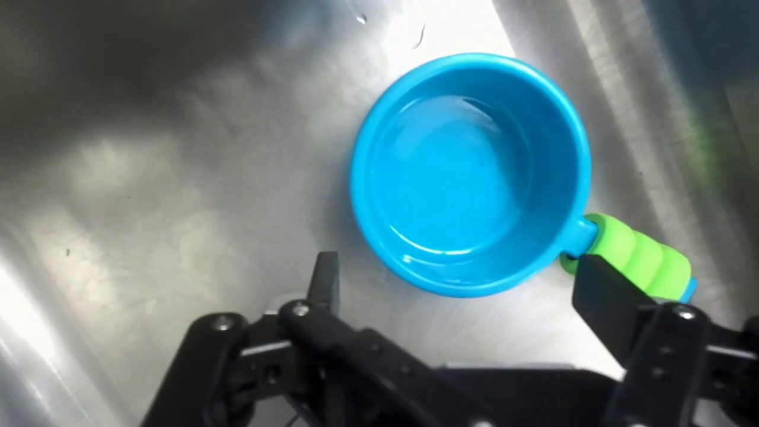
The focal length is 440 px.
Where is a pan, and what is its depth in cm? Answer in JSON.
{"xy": [459, 172], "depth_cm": 24.4}
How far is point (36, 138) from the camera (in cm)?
22.1
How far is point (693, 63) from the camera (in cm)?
22.4
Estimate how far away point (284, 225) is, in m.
0.241
